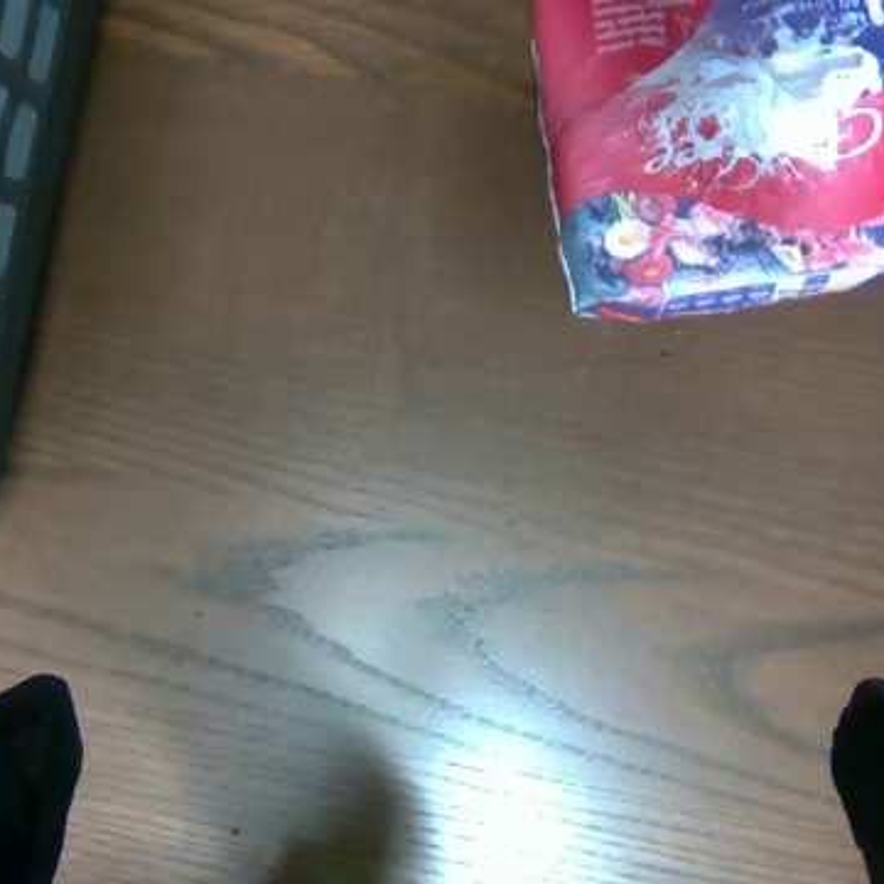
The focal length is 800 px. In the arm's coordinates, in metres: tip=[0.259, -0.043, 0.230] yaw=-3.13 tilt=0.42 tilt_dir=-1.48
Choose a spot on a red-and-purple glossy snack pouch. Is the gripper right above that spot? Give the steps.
Red-and-purple glossy snack pouch: at (747, 114)
Spot straight below the gripper: (465, 503)
Offset right in the picture ≈ 0.092 m
Offset up in the picture ≈ 0.138 m
Picture right, in the arm's axes = (cos(yaw), sin(yaw)) = (cos(-3.13), sin(-3.13)) = (-1.000, -0.012)
Picture up, in the arm's axes = (-sin(yaw), cos(yaw)) = (0.012, -1.000)
Move = offset right × picture right + offset up × picture up = 0.092 × (-1.000, -0.012) + 0.138 × (0.012, -1.000) = (-0.090, -0.139) m
Target = tip + move = (0.259, -0.043) + (-0.090, -0.139) = (0.169, -0.182) m
Length of the move = √((-0.090)² + (-0.139)²) = 0.166 m
Lined up (within 0.02 m)? 0.166 ≥ 0.02, so no
